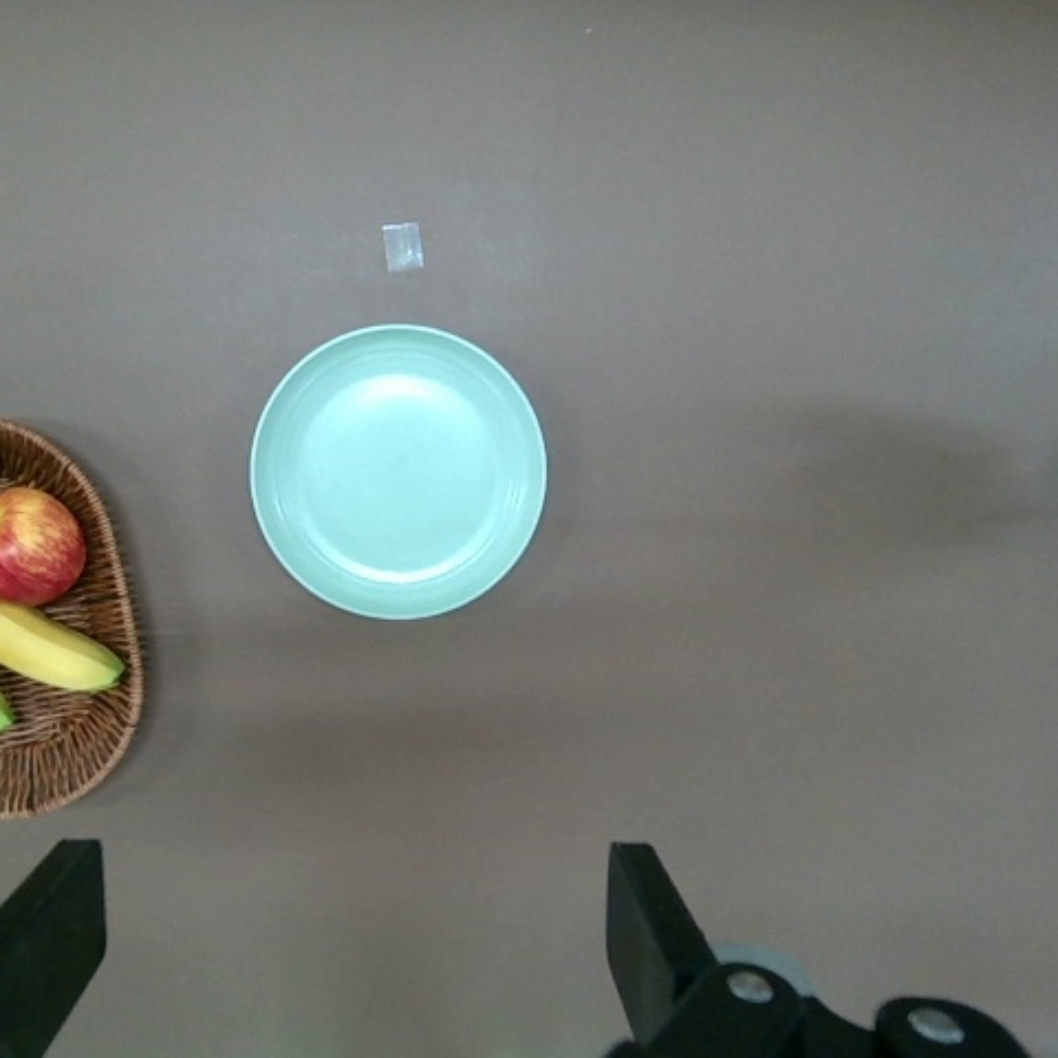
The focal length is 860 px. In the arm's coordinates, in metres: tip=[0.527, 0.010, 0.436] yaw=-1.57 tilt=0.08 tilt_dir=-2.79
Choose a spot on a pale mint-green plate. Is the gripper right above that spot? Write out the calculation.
Pale mint-green plate: pixel (400, 468)
Where the gripper would land: (379, 524)
Error right in the picture: about 0.015 m
Error up in the picture: about 0.038 m
Picture right, in the arm's axes = (cos(yaw), sin(yaw)) = (cos(-1.57), sin(-1.57)) = (0.001, -1.000)
Picture up, in the arm's axes = (-sin(yaw), cos(yaw)) = (1.000, 0.001)
Move = error right * picture right + error up * picture up = 0.015 * (0.001, -1.000) + 0.038 * (1.000, 0.001) = (0.038, -0.015) m
Goal = tip + move = (0.527, 0.010) + (0.038, -0.015) = (0.565, -0.005) m
Length of the move = sqrt(0.038^2 + (-0.015)^2) = 0.041 m
Lined up (within 0.02 m)? 0.041 >= 0.02, so no
